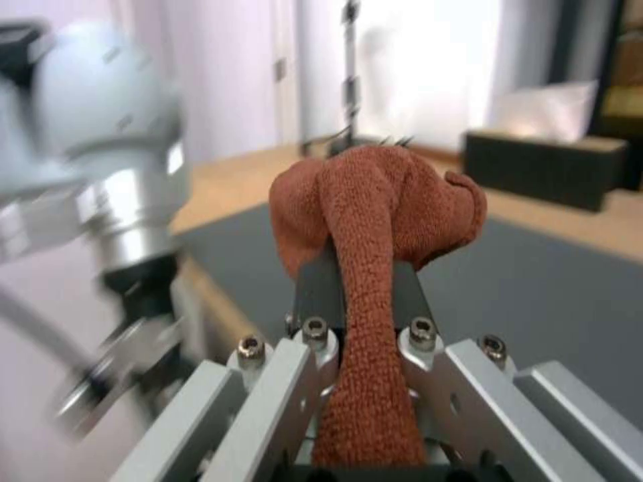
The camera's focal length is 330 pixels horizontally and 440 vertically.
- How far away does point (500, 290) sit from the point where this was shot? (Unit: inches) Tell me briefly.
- Point (500, 290) lies at roughly 14.9 in from the camera.
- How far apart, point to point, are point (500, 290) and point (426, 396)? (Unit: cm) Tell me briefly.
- As the crow flies, point (500, 290) to point (426, 396) is 34.4 cm.
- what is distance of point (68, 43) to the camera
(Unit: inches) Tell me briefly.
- Point (68, 43) appears at a camera distance of 10.1 in.
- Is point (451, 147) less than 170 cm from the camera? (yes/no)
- yes
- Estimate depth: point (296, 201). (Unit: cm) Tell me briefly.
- Point (296, 201) has a depth from the camera of 15.2 cm.
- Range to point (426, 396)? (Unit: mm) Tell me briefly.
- The distance between the lens and point (426, 396) is 88 mm.
